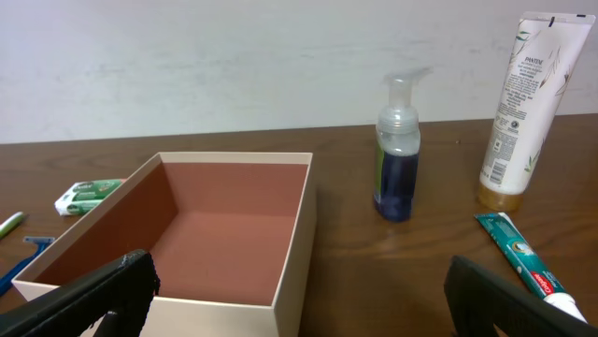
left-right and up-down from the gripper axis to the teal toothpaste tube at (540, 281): right 8.1 in / down 4.8 in
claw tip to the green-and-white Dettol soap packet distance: 16.8 in
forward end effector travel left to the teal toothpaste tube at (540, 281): 4.8 in
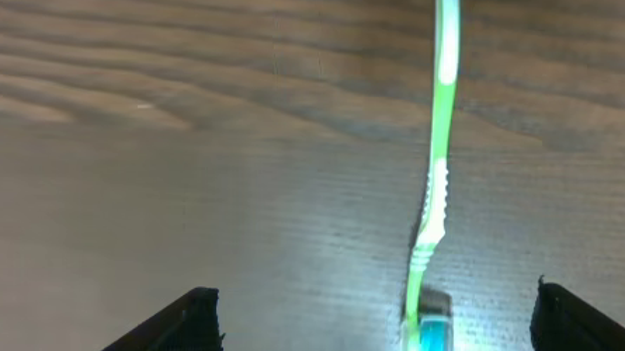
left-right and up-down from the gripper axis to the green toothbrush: right 1.1 in / down 3.6 in
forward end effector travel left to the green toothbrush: 3.1 in
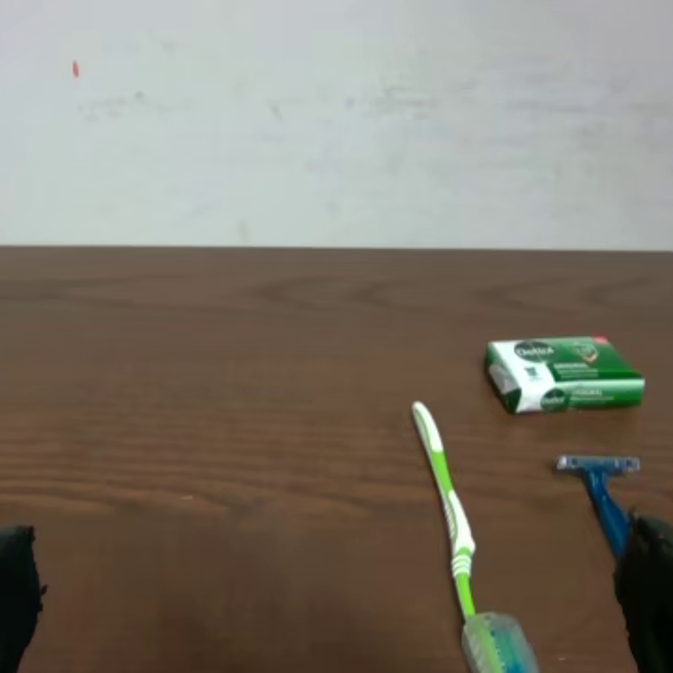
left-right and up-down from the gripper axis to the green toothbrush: right 3.1 in / down 5.9 in
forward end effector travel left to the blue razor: 7.9 in
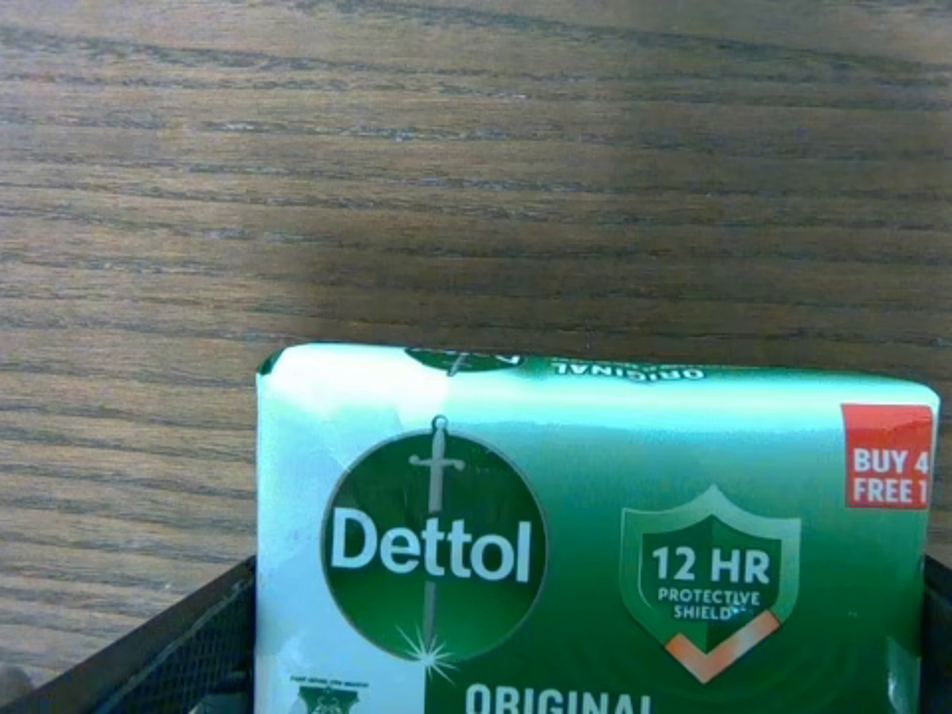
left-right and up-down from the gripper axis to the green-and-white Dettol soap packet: right 0.1 in / up 0.8 in
